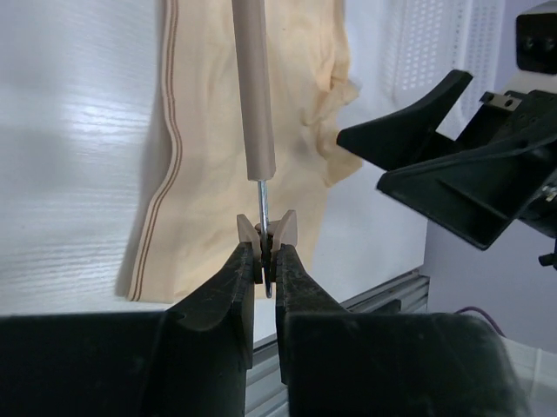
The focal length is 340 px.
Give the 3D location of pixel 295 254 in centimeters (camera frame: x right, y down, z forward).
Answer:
(0.5, 1.5, 12.9)

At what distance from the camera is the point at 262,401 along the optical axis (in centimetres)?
34.8

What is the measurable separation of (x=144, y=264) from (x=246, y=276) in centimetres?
15.2

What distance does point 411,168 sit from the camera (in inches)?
7.94

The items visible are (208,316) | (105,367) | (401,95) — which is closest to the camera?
(105,367)

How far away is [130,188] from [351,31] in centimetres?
34.0

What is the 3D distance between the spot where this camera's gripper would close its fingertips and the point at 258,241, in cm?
0.7

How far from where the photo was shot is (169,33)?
22.7 cm

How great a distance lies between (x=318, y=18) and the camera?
0.36m

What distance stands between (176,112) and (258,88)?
0.450 feet

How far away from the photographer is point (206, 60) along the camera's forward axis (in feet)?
0.83

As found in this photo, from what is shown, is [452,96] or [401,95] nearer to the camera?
[452,96]

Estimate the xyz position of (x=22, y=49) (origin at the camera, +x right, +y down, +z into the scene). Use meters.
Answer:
(-0.129, -0.082, 0.169)

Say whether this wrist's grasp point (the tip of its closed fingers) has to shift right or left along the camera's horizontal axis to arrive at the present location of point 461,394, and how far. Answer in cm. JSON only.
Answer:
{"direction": "right", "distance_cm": 2.2}

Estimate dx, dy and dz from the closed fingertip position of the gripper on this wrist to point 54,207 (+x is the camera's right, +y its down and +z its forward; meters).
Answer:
(-0.120, -0.020, 0.037)

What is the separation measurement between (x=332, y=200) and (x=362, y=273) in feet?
0.50

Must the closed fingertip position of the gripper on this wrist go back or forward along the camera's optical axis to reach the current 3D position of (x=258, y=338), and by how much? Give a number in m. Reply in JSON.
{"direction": "back", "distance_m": 0.042}

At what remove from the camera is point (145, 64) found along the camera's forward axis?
0.22 m

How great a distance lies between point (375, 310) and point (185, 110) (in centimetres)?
45.2

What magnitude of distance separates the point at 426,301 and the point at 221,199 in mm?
684

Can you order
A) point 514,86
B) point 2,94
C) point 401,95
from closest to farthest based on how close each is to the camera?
point 2,94 < point 514,86 < point 401,95

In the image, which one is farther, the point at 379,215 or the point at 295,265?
the point at 379,215

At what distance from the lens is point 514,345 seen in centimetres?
44.3

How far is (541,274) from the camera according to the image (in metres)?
0.67

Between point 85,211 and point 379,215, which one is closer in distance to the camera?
point 85,211

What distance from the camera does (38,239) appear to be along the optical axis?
182 mm

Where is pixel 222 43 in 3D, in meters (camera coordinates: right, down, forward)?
(-0.045, -0.131, 0.260)
